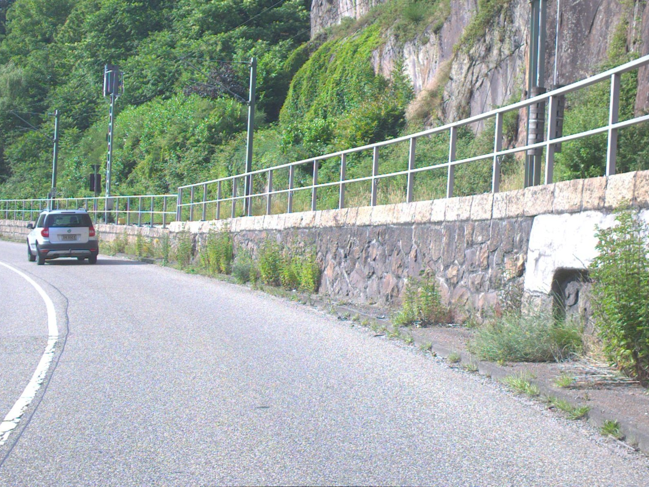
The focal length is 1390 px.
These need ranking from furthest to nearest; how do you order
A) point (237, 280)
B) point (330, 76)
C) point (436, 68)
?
1. point (330, 76)
2. point (436, 68)
3. point (237, 280)

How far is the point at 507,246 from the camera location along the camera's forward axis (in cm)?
1645

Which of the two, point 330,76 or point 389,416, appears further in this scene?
point 330,76

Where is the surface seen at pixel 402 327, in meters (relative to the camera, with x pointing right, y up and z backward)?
(0.98, -1.06, -17.55)

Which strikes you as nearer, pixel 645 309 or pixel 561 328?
pixel 645 309

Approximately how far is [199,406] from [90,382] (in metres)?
2.04

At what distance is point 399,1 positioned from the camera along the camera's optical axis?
79465mm

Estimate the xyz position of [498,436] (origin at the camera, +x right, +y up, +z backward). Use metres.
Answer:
(1.21, -1.33, -9.67)

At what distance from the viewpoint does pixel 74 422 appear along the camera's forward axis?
10.4 metres

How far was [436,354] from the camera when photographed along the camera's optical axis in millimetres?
15174

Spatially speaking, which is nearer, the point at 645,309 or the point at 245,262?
the point at 645,309

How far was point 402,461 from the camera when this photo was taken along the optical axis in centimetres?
873

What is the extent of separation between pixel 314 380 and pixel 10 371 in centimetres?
318

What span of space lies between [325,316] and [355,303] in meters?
1.03

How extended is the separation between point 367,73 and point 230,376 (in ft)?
182

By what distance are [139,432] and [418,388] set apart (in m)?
3.22

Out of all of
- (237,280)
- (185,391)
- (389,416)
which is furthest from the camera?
(237,280)

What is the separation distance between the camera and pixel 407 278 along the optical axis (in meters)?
20.9

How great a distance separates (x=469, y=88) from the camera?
159 ft

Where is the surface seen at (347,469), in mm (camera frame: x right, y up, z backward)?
(143, -1373, -8510)

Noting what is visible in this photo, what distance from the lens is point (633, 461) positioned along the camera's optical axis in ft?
28.7

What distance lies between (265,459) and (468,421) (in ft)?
7.06

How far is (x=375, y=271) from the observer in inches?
887
